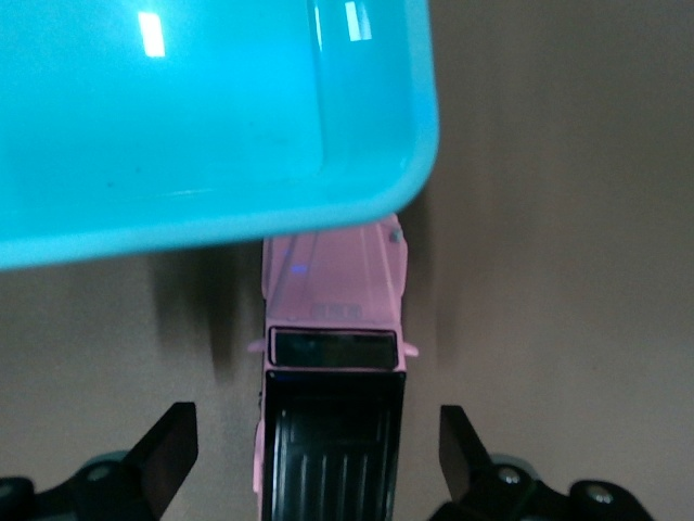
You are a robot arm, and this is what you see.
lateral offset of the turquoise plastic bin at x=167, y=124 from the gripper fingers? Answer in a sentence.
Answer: The left-right offset of the turquoise plastic bin at x=167, y=124 with respect to the end effector is 5.5 cm left.
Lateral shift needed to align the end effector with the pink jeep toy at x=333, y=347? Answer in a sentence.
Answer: Centering the tool tip on the pink jeep toy at x=333, y=347 calls for a sideways translation of 0.6 cm right.
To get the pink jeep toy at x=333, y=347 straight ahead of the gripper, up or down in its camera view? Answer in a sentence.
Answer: To line up on the pink jeep toy at x=333, y=347, the camera view shows the gripper should go up.
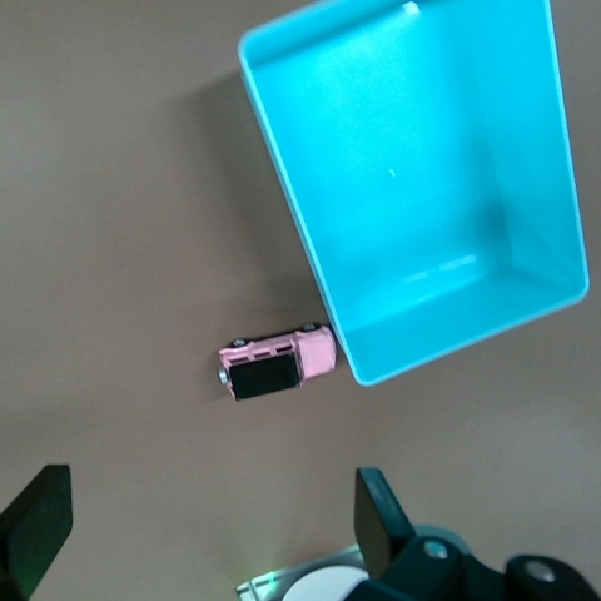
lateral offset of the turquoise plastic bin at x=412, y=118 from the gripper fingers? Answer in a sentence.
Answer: The left-right offset of the turquoise plastic bin at x=412, y=118 with respect to the end effector is 17.7 cm right.
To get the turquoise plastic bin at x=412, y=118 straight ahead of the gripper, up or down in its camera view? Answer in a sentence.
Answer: To line up on the turquoise plastic bin at x=412, y=118, the camera view shows the gripper should go up.
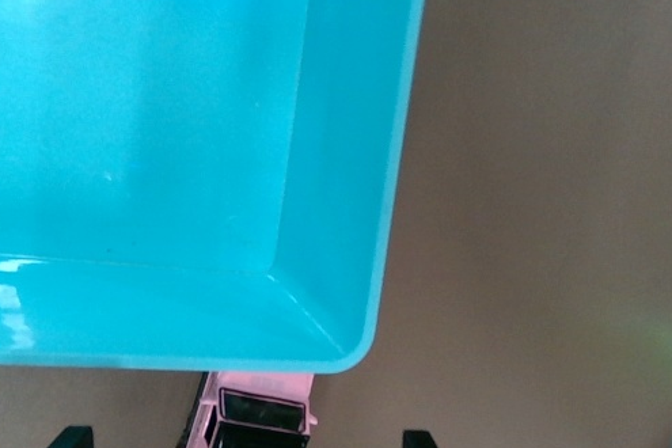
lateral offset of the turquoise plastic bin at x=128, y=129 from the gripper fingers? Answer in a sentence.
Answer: The left-right offset of the turquoise plastic bin at x=128, y=129 with respect to the end effector is 6.0 cm left.
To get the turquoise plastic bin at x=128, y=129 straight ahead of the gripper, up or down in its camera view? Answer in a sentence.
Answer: To line up on the turquoise plastic bin at x=128, y=129, the camera view shows the gripper should go up.
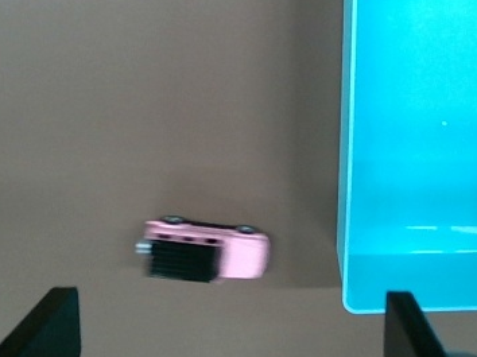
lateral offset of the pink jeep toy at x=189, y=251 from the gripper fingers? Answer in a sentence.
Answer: The left-right offset of the pink jeep toy at x=189, y=251 with respect to the end effector is 7.3 cm left.
